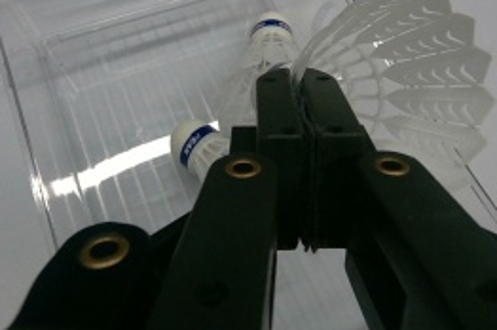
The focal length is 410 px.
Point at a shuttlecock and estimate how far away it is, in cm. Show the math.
Location: (200, 145)
Endpoints: (180, 164), (212, 127)
Span in pixels = √((212 - 180)² + (164 - 127)²) = 49 px
Real span ≈ 2.5 cm
Distance = focal length × real span / span in pixels = 410 × 2.5 / 49 = 20.9 cm
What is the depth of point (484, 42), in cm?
29.8
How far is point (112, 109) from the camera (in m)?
0.24
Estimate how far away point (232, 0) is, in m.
0.29
